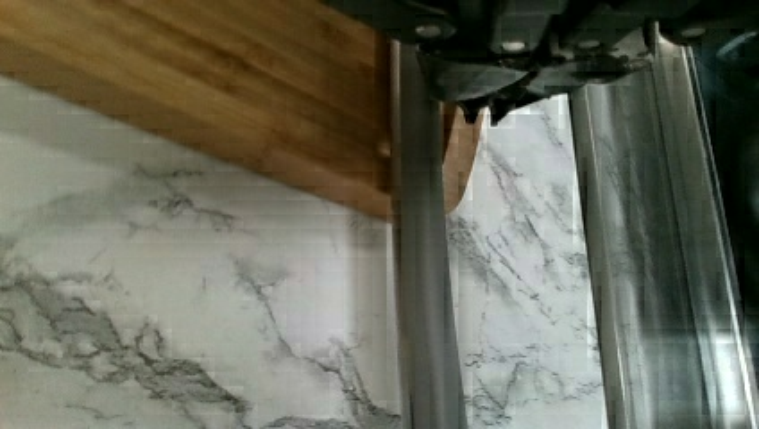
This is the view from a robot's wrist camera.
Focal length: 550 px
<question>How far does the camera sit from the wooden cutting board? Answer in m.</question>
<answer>0.176 meters</answer>
